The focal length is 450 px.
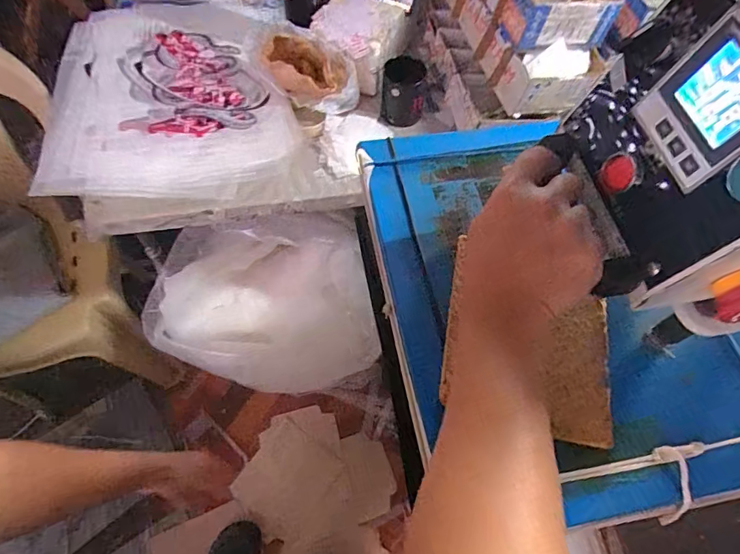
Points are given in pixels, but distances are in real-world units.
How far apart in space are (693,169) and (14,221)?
135.5 centimetres

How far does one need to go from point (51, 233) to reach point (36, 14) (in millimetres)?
1247

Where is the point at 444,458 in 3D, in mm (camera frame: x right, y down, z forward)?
(44, 107, 265)

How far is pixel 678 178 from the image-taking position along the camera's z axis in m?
0.271

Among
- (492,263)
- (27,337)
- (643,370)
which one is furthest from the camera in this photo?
(27,337)

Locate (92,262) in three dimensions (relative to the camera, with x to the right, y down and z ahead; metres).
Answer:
(-0.694, -0.035, 1.125)

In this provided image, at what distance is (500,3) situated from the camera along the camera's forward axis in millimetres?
722

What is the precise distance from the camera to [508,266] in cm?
29.0

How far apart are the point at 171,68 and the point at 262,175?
34.9cm

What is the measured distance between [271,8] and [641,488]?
116.9cm

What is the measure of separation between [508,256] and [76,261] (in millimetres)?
1166

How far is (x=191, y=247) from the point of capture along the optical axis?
3.192 feet

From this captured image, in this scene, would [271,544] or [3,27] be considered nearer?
[271,544]

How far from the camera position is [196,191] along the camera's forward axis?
770 millimetres

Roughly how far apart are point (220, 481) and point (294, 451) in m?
0.207

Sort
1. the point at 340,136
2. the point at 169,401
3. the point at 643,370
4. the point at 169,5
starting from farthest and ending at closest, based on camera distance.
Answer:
the point at 169,401 → the point at 169,5 → the point at 340,136 → the point at 643,370

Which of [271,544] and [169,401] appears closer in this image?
[271,544]

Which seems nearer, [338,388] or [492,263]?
[492,263]

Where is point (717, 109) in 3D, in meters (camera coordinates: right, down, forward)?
(0.195, -0.094, 0.252)

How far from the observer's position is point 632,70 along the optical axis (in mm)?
299

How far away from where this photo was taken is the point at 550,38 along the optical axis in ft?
2.320

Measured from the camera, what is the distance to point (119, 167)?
0.814m

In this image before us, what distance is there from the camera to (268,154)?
2.686 ft
